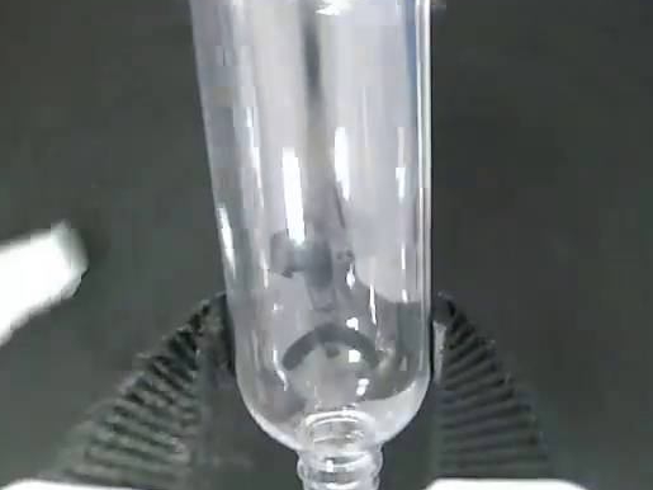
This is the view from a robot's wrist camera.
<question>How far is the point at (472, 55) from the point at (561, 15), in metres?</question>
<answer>0.030m</answer>
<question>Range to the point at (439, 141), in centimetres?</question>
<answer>18.9cm</answer>
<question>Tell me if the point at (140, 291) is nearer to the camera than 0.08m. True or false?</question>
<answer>false</answer>
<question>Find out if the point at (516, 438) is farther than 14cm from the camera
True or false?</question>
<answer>false</answer>
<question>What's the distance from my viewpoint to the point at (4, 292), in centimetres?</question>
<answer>17.8cm</answer>
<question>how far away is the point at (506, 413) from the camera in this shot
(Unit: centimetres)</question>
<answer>9.4cm</answer>
